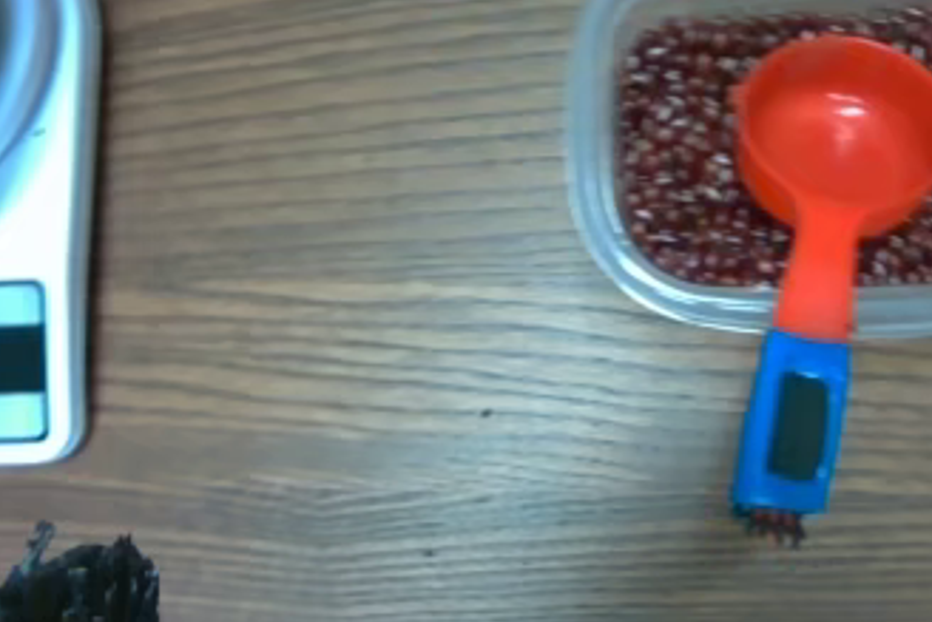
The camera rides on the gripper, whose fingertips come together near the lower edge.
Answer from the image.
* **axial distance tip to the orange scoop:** 22.0 centimeters
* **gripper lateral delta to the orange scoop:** 7.8 centimeters right
